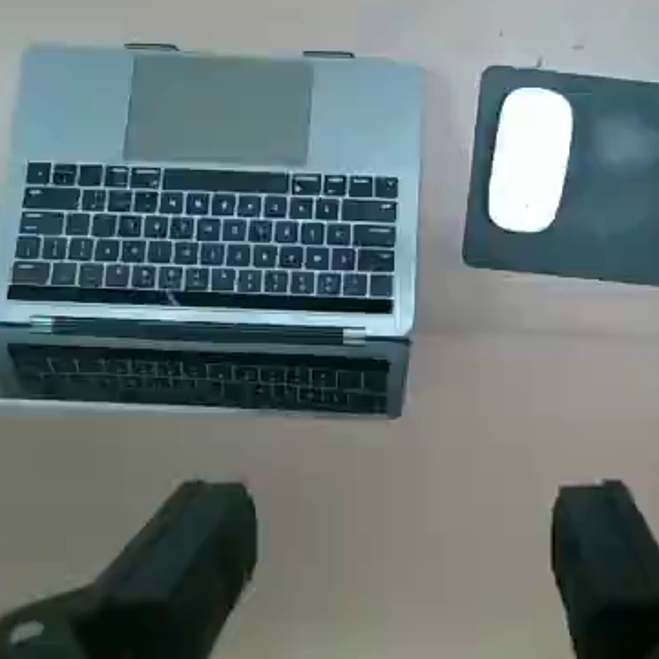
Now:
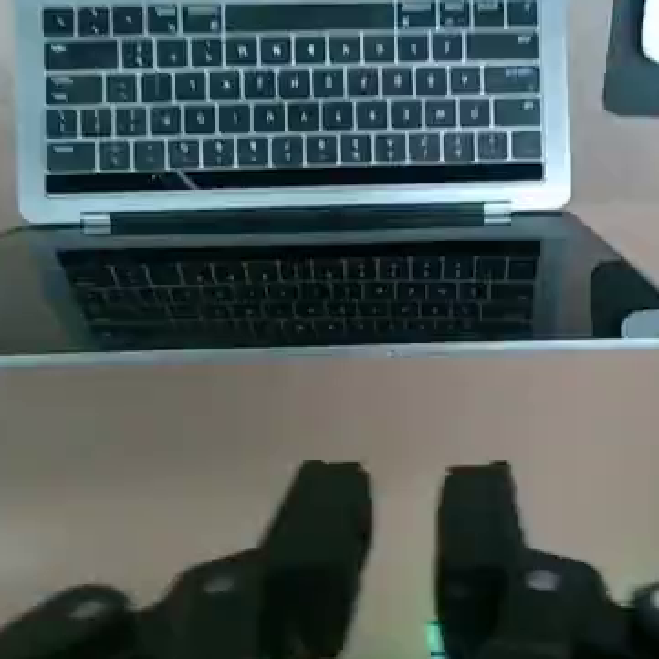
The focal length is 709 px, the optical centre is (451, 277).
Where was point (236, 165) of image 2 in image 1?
[156, 287]
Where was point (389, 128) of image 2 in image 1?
[276, 267]
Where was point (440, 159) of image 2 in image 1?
[314, 293]
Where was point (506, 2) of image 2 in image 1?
[375, 179]
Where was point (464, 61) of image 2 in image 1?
[339, 220]
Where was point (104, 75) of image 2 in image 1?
[66, 214]
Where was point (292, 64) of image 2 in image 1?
[209, 215]
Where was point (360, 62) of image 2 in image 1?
[260, 217]
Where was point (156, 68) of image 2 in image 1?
[106, 211]
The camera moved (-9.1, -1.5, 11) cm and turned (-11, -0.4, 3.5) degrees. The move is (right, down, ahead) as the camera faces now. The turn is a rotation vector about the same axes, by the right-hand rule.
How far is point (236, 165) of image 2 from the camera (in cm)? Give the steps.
In image 1: (156, 287)
Lens distortion: small
Corrected for the turn = (156, 287) rotated by (11, 0.4, -3.5) degrees = (155, 168)
Shift in x = 155 − 236 = -81 px
Pixels from centre = 155 − 451 = -296 px
Depth = (focal length × move right − pixels from centre × move ahead) ÷ shift = (709 × (-9.1) − (-296) × 11) ÷ (-81) = (-6451.9 − (-3256)) ÷ (-81) = -3195.9 ÷ (-81) = 39.5 cm
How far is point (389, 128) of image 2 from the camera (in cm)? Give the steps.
In image 1: (276, 267)
Lens distortion: small
Corrected for the turn = (276, 267) rotated by (11, 0.4, -3.5) degrees = (273, 140)
Shift in x = 273 − 389 = -116 px
Pixels from centre = 273 − 451 = -178 px
Depth = (focal length × move right − pixels from centre × move ahead) ÷ shift = (709 × (-9.1) − (-178) × 11) ÷ (-116) = (-6451.9 − (-1958)) ÷ (-116) = -4493.9 ÷ (-116) = 38.7 cm
